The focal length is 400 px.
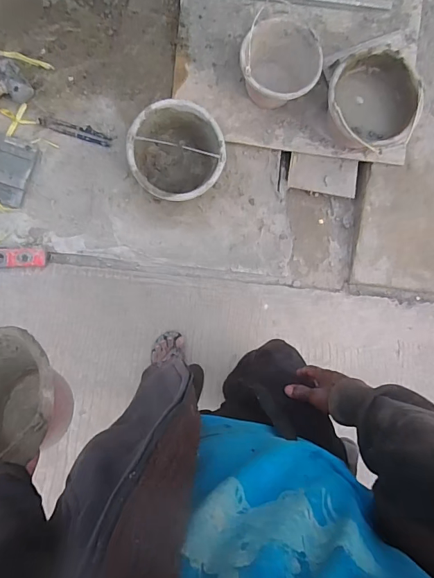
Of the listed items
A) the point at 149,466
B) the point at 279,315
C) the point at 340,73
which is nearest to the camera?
the point at 149,466

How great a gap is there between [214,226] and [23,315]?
651 mm

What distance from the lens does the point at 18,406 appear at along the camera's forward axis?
80.6 cm

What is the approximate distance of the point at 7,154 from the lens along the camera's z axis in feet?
3.90

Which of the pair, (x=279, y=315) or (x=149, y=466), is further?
(x=279, y=315)

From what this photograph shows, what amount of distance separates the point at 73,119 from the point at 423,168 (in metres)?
1.17

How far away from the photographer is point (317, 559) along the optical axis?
0.847ft

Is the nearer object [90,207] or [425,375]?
[90,207]

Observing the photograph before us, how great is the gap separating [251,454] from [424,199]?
1268 millimetres

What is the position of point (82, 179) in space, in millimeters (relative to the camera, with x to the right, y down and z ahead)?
(-419, -342, 1234)

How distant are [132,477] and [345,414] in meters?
0.36

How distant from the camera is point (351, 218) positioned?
4.519ft

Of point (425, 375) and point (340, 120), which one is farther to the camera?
point (425, 375)

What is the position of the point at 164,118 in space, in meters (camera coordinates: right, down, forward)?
(-0.150, -0.488, 1.135)

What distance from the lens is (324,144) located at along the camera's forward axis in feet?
4.35

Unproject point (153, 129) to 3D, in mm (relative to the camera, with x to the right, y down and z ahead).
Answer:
(-182, -457, 1142)

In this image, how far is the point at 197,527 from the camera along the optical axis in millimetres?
273

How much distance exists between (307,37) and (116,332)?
1075 millimetres

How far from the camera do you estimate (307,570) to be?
24.8 centimetres

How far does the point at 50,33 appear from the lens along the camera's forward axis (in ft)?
4.09

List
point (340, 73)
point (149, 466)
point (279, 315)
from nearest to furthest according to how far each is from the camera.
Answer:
point (149, 466) < point (340, 73) < point (279, 315)

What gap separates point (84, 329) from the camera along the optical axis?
1.23 m

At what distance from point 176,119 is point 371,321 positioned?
914 mm
